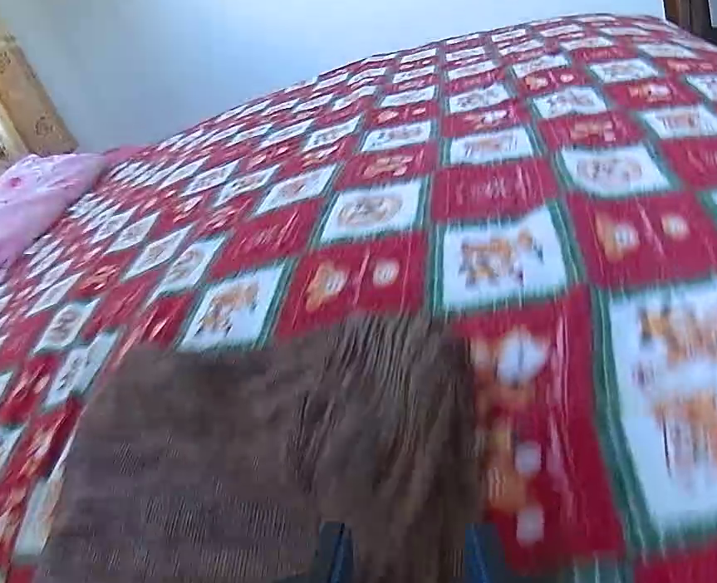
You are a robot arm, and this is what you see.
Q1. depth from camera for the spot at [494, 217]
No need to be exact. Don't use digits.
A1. Thirty-four centimetres

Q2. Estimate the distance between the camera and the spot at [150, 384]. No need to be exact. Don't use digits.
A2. Twenty-five centimetres

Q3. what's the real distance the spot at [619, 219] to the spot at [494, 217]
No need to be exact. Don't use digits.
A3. Eight centimetres

